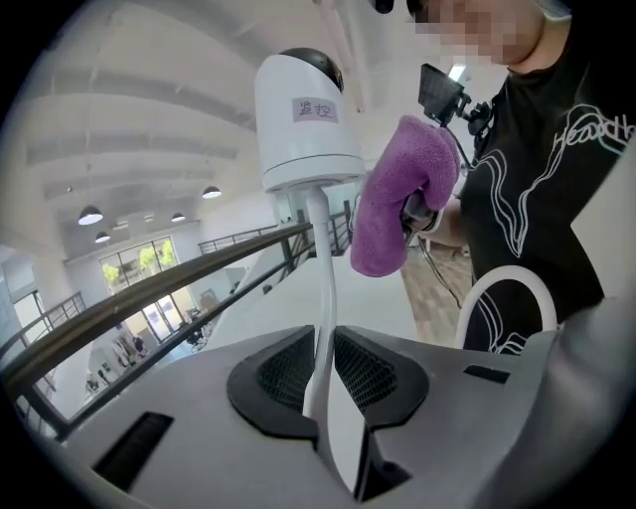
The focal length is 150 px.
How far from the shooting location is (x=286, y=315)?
51.9 cm

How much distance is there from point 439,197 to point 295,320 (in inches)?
19.91

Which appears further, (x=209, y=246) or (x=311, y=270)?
(x=209, y=246)

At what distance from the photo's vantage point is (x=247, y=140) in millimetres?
3642

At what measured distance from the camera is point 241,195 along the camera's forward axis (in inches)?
198.49

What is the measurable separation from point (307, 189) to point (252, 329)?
0.543m

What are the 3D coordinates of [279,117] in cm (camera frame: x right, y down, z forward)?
(-3.0, -9.6, 8.3)

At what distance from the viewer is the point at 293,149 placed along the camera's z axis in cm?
8.2

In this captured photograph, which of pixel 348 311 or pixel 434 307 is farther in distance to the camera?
pixel 434 307

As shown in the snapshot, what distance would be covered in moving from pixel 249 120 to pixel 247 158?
5.461 feet

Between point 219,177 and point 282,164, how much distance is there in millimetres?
6885

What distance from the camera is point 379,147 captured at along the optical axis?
326.0 centimetres

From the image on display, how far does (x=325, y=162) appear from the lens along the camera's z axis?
3.21 inches

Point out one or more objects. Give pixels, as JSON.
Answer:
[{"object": "white cable", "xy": [327, 297]}]

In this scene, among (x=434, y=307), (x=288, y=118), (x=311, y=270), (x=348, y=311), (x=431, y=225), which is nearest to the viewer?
(x=288, y=118)

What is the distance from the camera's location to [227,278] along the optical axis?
5.430 m

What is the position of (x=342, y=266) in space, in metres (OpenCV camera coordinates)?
(0.115, 0.080, 0.858)

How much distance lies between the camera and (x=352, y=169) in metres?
0.081
